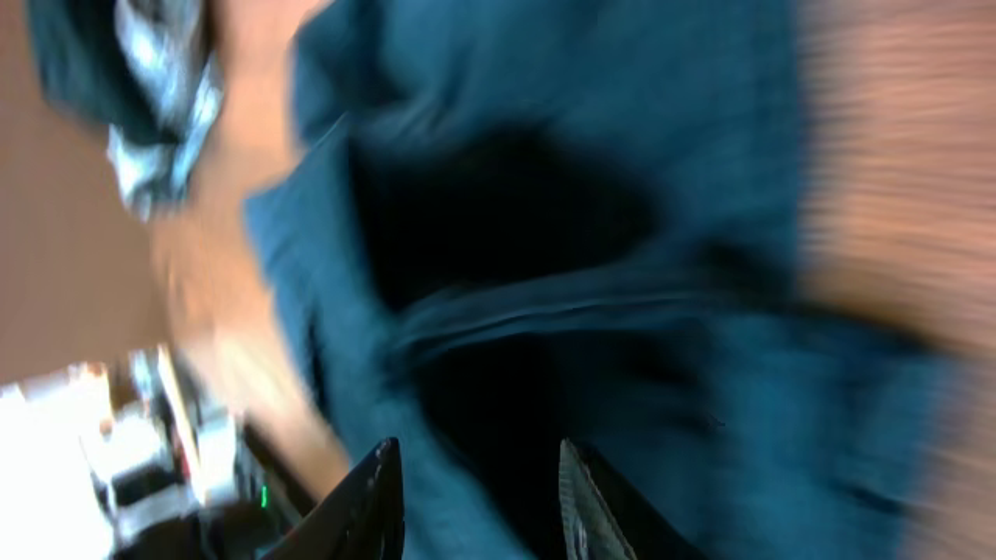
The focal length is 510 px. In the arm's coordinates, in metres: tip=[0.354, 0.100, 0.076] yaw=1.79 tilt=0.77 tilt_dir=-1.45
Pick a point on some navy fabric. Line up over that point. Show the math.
Navy fabric: at (624, 203)
Going straight down, the gripper lands at: (683, 328)
Offset right in the picture ~ -0.027 m
Offset up in the picture ~ 0.033 m
Picture right, in the arm's axes = (cos(yaw), sin(yaw)) = (cos(1.79), sin(1.79)) = (-0.217, 0.976)
Picture up, in the arm's axes = (-sin(yaw), cos(yaw)) = (-0.976, -0.217)
Move = offset right * picture right + offset up * picture up = -0.027 * (-0.217, 0.976) + 0.033 * (-0.976, -0.217) = (-0.026, -0.034) m
New position = tip + move = (0.354, 0.100) + (-0.026, -0.034) = (0.328, 0.066) m
Length of the move = sqrt((-0.026)**2 + (-0.034)**2) = 0.043 m
Already lined up (within 0.02 m)? 0.043 >= 0.02, so no
